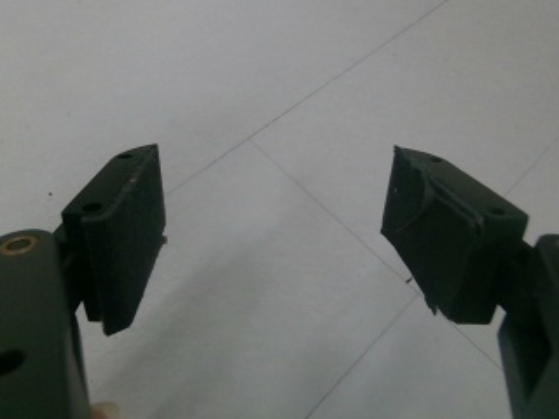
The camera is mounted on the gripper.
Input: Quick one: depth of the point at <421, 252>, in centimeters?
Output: 9.7 centimeters from the camera.
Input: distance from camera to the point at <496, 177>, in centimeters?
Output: It's 17.0 centimeters away.
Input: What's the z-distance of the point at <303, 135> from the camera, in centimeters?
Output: I'd estimate 17.2 centimeters.
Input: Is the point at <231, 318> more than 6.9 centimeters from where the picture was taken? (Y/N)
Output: Y
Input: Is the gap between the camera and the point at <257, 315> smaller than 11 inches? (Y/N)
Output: Y
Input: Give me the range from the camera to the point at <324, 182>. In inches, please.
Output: Looks like 6.4 inches.
